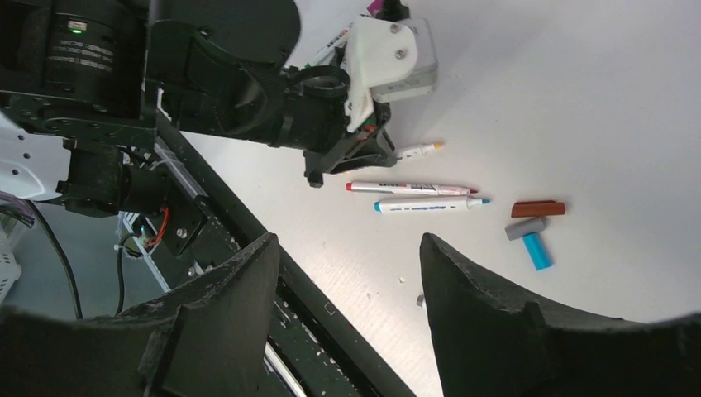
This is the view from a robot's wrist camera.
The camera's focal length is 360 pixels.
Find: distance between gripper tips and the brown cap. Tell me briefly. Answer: Roughly 8.7 inches.
